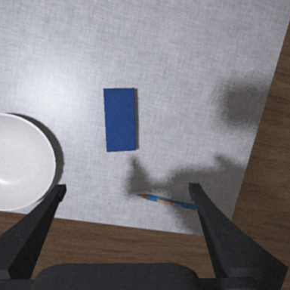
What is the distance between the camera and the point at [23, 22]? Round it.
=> 35 cm
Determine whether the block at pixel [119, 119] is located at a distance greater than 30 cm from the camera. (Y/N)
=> Y
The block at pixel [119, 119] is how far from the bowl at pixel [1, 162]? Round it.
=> 21 cm
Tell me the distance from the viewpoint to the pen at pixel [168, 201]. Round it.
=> 44 cm
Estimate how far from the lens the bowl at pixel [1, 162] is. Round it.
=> 38 cm
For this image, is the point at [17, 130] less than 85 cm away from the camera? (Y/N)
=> Y
